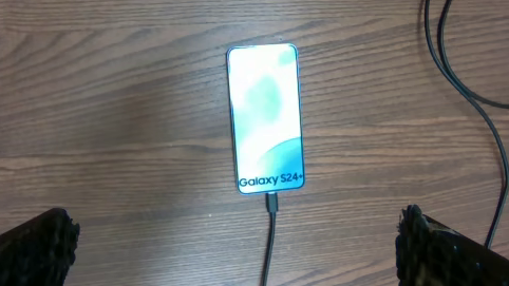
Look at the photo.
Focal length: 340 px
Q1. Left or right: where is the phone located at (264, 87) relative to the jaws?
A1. Right

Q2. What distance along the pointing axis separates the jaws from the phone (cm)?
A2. 26.8 cm

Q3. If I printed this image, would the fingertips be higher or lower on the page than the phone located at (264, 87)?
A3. Lower

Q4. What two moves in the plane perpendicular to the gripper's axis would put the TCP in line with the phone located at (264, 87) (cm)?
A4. Right 2.6 cm, then down 7.0 cm

